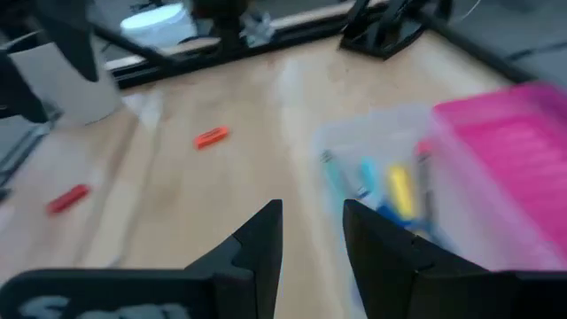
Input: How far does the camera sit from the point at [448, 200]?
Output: 25.9 centimeters
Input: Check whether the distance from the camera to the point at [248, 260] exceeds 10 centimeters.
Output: no
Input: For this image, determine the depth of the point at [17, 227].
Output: 34.9 centimeters
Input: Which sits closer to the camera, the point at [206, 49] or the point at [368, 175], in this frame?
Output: the point at [368, 175]
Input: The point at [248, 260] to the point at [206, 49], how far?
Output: 62.0 centimeters
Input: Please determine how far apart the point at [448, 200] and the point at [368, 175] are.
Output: 7.6 centimeters
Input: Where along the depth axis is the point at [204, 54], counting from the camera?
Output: 58.6 centimeters
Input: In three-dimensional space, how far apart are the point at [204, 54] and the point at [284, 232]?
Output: 45.4 centimeters
